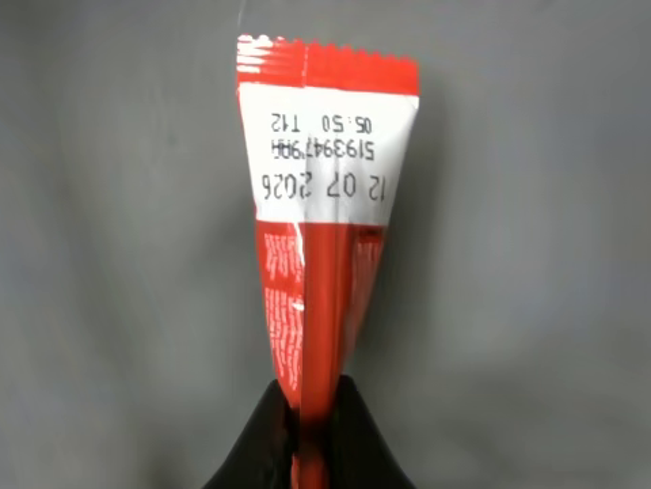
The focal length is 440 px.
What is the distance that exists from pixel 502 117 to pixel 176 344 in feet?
0.351

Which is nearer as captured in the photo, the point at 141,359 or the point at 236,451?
the point at 236,451

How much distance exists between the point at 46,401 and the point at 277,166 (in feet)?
0.365

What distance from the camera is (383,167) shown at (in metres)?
0.083

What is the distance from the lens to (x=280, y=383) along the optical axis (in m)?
0.083

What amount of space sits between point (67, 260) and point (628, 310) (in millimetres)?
157

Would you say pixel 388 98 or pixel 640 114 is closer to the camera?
pixel 388 98

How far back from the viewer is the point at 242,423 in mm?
133

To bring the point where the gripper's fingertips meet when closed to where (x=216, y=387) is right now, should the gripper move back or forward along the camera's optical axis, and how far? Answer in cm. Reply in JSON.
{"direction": "forward", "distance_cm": 3.5}

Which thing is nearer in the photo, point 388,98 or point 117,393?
point 388,98

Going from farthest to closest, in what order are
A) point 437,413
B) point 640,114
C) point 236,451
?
point 437,413
point 640,114
point 236,451

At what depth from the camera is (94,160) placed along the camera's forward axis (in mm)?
112

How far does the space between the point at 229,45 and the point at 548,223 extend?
93 millimetres

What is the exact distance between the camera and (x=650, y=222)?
0.386 feet

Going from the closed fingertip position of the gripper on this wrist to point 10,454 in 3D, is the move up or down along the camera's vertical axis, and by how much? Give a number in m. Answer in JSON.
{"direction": "down", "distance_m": 0.033}

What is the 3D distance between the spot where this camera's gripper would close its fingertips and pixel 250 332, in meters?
0.036

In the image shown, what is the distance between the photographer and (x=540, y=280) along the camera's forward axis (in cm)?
12.2

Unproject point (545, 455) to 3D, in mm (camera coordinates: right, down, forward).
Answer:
(68, 65, 136)

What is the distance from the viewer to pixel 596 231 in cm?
11.8

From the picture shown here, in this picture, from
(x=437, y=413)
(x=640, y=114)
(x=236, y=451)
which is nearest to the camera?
(x=236, y=451)

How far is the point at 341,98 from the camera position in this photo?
0.260 feet

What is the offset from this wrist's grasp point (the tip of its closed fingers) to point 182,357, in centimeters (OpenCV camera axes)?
(-3.8, -0.1, 3.2)

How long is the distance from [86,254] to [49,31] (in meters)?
0.056

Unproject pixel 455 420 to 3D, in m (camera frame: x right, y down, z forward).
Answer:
(0.039, 0.053, 0.133)

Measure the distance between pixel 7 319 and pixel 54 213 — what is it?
0.037 meters

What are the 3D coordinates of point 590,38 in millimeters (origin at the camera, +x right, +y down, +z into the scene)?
(63, -49, 106)

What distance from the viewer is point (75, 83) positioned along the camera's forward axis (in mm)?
107
